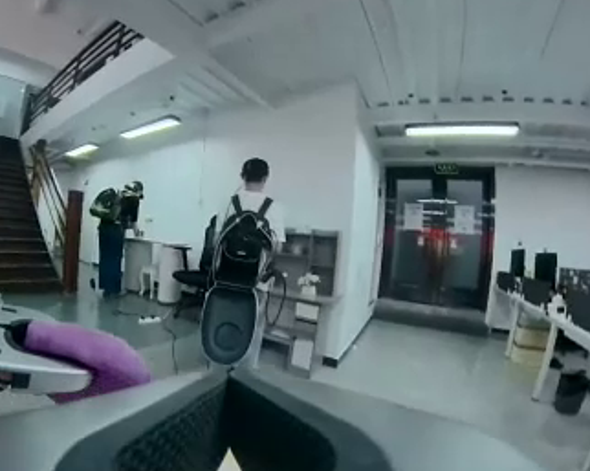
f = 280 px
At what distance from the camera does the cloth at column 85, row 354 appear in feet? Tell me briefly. Estimated at 0.6 feet.
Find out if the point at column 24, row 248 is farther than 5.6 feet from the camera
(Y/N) Y.
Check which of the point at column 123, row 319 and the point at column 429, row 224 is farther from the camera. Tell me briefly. the point at column 429, row 224
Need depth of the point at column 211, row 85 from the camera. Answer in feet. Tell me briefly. 8.8 feet.
